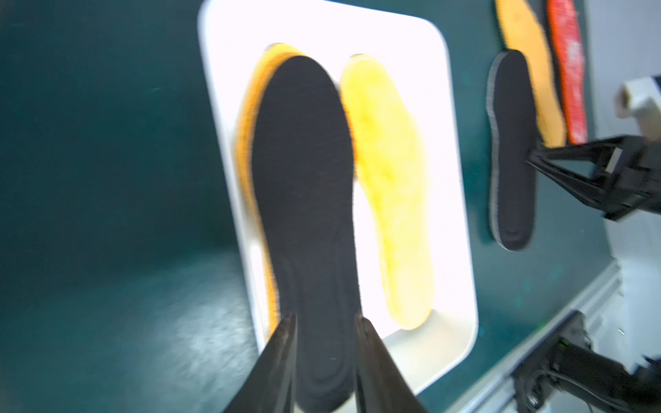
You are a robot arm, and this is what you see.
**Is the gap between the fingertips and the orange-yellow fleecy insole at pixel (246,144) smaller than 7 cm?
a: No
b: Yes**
a: No

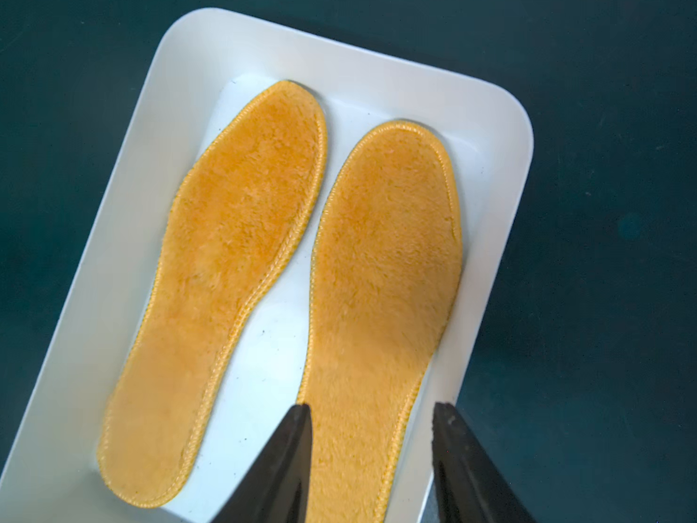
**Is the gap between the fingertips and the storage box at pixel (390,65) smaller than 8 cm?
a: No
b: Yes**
a: No

